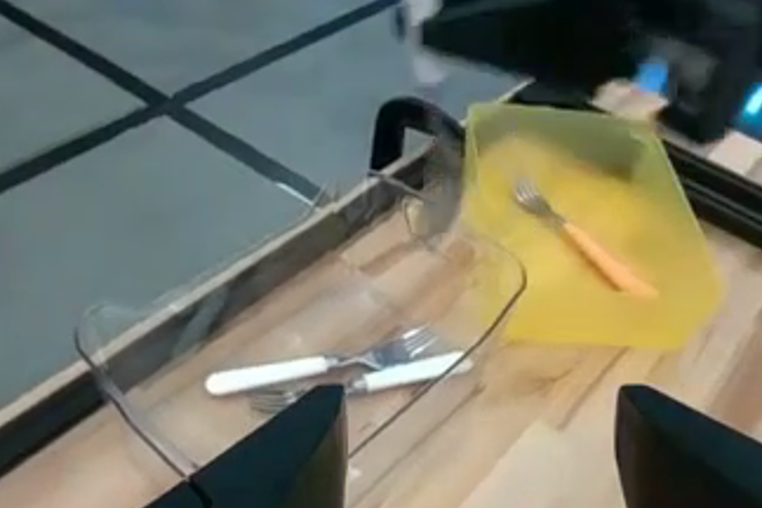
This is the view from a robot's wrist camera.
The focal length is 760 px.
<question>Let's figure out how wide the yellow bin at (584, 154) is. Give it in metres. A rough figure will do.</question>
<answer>I'd put it at 0.20 m.</answer>
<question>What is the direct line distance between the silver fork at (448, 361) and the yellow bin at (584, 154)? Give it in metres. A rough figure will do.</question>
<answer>It comes to 0.32 m.</answer>
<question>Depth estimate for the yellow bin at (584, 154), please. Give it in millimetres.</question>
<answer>Approximately 784 mm.</answer>
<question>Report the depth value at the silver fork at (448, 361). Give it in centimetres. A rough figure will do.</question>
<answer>Roughly 58 cm.</answer>
